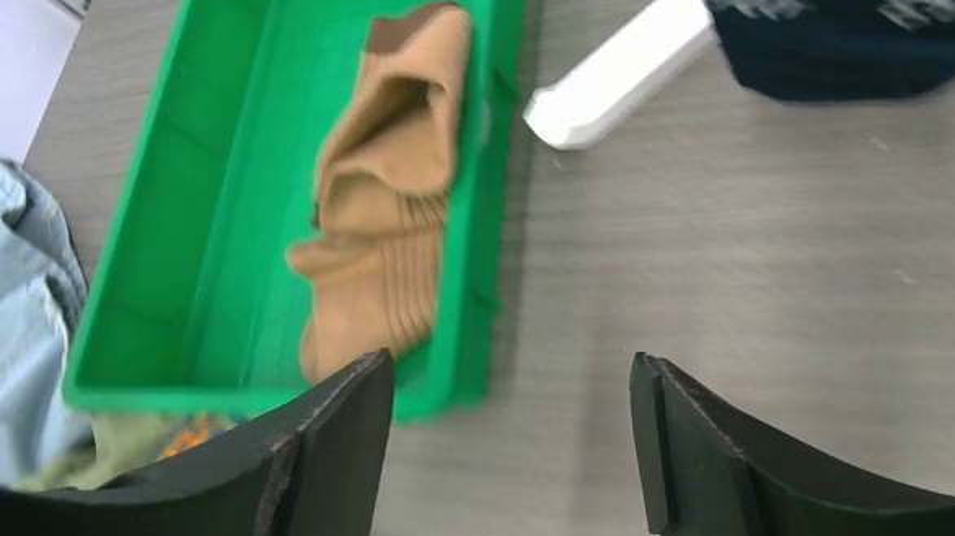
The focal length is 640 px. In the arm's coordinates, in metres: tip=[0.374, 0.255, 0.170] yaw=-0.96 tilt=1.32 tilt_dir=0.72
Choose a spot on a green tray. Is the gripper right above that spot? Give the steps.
Green tray: at (198, 307)
Where the gripper would land: (655, 470)
Error right in the picture ~ -0.287 m
Error up in the picture ~ 0.119 m
Picture right, in the arm's axes = (cos(yaw), sin(yaw)) = (cos(-0.96), sin(-0.96)) = (0.574, -0.819)
Picture up, in the arm's axes = (-sin(yaw), cos(yaw)) = (0.819, 0.574)
Move = error right * picture right + error up * picture up = -0.287 * (0.574, -0.819) + 0.119 * (0.819, 0.574) = (-0.067, 0.303) m
Target = tip + move = (0.374, 0.255) + (-0.067, 0.303) = (0.307, 0.558) m
Length of the move = sqrt((-0.067)**2 + 0.303**2) = 0.310 m
Lined up (within 0.02 m)? 0.310 >= 0.02, so no
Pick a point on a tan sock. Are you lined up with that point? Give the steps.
Tan sock: at (385, 170)
Where the gripper would land: (655, 470)
Error right in the picture ~ -0.095 m
Error up in the picture ~ 0.128 m
Picture right, in the arm's axes = (cos(yaw), sin(yaw)) = (cos(-0.96), sin(-0.96)) = (0.574, -0.819)
Picture up, in the arm's axes = (-sin(yaw), cos(yaw)) = (0.819, 0.574)
Move = error right * picture right + error up * picture up = -0.095 * (0.574, -0.819) + 0.128 * (0.819, 0.574) = (0.050, 0.151) m
Target = tip + move = (0.374, 0.255) + (0.050, 0.151) = (0.424, 0.406) m
Length of the move = sqrt(0.050**2 + 0.151**2) = 0.159 m
Lined up (within 0.02 m)? 0.159 >= 0.02, so no
